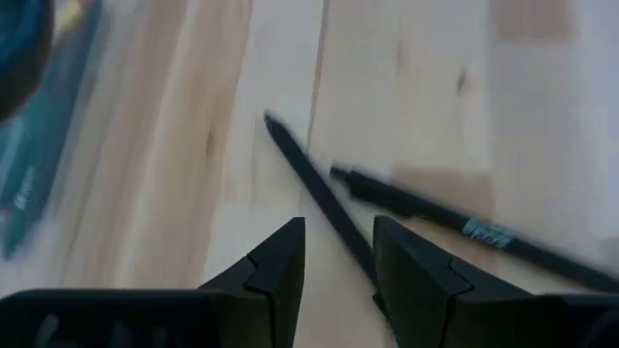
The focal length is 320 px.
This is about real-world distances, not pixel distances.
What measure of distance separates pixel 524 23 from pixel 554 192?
0.327 ft

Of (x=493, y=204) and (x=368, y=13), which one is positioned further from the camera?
(x=368, y=13)

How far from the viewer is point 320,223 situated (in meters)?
0.16

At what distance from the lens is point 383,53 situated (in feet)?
0.60

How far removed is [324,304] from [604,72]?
18.9 centimetres

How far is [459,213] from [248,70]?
5.54 inches

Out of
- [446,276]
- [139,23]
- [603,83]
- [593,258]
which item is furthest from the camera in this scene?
[139,23]

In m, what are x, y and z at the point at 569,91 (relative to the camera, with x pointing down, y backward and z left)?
(-0.044, -0.164, -0.137)

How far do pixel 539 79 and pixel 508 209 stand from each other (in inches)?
2.99

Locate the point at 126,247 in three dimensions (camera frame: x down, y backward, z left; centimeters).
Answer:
(3.9, -16.6, 9.6)

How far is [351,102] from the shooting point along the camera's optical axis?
0.18 meters

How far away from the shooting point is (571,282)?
13.7 centimetres

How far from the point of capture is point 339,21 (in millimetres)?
194

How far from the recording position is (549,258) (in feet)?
0.45

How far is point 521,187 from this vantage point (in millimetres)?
153

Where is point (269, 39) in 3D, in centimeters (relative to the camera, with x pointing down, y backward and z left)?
(-8.3, -19.6, 2.5)

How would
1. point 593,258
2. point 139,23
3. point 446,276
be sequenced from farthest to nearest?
point 139,23
point 593,258
point 446,276

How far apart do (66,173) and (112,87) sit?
59 millimetres

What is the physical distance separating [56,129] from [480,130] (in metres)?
0.24

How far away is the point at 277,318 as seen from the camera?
6.3 cm

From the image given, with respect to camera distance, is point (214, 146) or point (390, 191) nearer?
point (390, 191)

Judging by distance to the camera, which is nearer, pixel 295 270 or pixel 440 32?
pixel 295 270

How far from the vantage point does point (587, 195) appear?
5.82 inches
